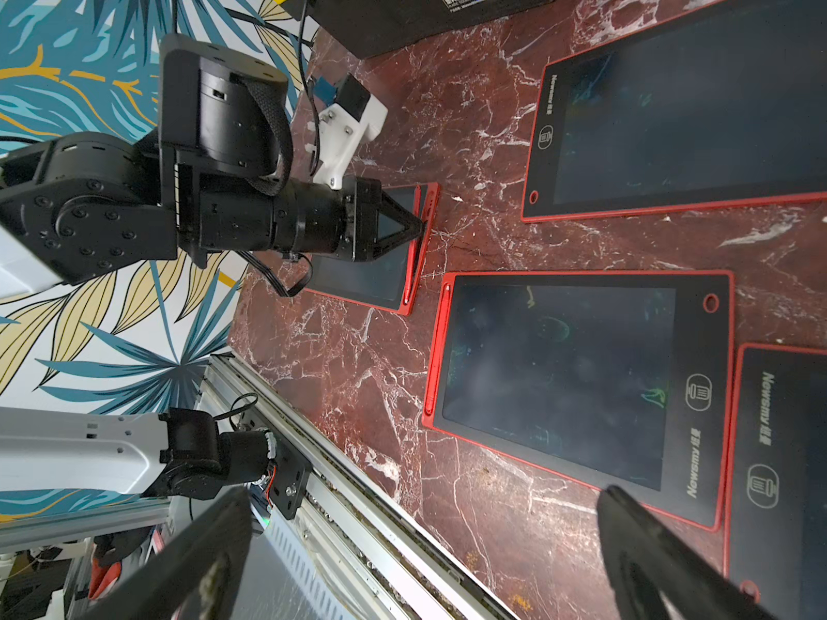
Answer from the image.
With respect to the gripper tips, the lateral displacement of the writing tablet near <752, 102> is 210 millimetres to the right.
The up/down offset of the writing tablet near <752, 102> from the tool axis, in the gripper's own frame, is 97 millimetres up.
The lateral shift required before the jaws line up with the small tablet near <580, 365> is 116 millimetres to the right.
Along the tool axis, the small tablet near <580, 365> sits beyond the tool tip by 152 millimetres.
